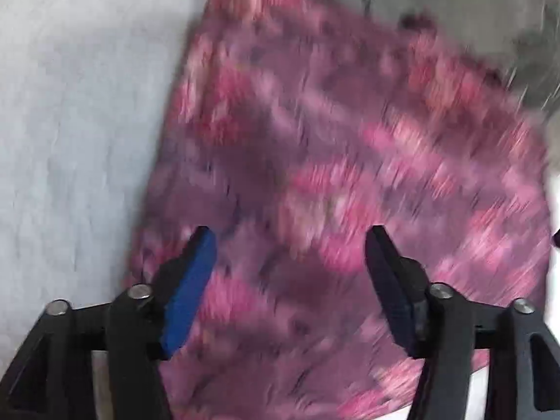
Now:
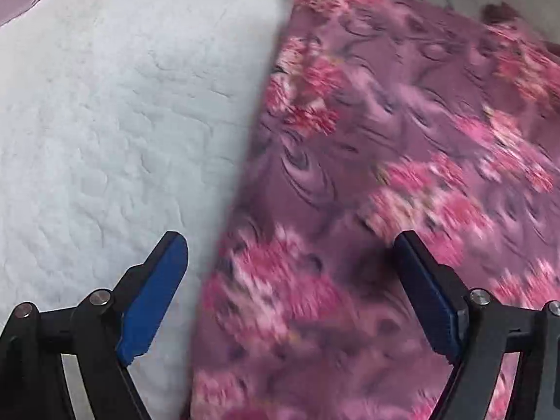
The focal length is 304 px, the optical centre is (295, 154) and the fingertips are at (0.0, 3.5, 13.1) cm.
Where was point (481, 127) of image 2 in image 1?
[383, 134]
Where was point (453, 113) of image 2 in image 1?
[356, 121]
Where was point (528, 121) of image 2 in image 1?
[432, 129]
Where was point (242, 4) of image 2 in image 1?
out of view
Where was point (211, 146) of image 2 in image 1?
[118, 150]
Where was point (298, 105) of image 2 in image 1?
[203, 110]
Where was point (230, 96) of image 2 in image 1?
[138, 96]
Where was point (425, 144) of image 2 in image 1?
[327, 150]
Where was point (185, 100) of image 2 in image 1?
[94, 98]
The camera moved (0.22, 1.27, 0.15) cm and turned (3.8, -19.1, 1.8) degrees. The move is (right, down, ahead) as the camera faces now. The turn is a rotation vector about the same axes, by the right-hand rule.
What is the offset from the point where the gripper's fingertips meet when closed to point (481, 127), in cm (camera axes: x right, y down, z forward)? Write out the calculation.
Same point in image 1: (383, 134)
Lens distortion: too large to triangulate
Depth ≈ 14.8 cm
Right of the camera ≈ 10.5 cm
Down from the camera ≈ -1.5 cm
From the fingertips = (right, down, depth) - fingertips = (10.5, -1.5, 14.8) - (0.0, 3.5, 13.1) = (10.5, -5.0, 1.7) cm
Would the fingertips close on that exact spot? no
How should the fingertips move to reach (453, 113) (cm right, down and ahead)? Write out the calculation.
Same point in image 1: (356, 121)
Lens distortion: too large to triangulate
Depth ≈ 14.7 cm
Right of the camera ≈ 8.6 cm
Down from the camera ≈ -2.2 cm
From the fingertips = (right, down, depth) - fingertips = (8.6, -2.2, 14.7) - (0.0, 3.5, 13.1) = (8.6, -5.7, 1.6) cm
Would the fingertips close on that exact spot? no
